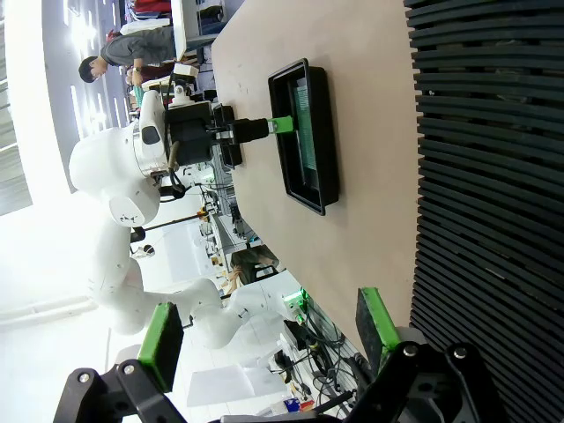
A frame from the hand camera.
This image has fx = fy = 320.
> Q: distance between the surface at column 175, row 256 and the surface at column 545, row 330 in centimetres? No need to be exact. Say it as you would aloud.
two hundred seventy-eight centimetres
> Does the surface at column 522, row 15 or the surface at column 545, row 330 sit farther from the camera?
the surface at column 545, row 330
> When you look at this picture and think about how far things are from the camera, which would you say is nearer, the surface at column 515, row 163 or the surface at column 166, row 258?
the surface at column 515, row 163
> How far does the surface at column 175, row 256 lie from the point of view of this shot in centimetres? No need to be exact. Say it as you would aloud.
two hundred sixty-eight centimetres
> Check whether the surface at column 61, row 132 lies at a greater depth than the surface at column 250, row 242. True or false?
true
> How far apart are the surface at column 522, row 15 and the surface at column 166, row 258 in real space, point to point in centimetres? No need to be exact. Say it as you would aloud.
two hundred eighty-eight centimetres
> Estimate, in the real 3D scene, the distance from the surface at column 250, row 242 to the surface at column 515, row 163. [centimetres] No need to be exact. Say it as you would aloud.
two hundred eighty-seven centimetres
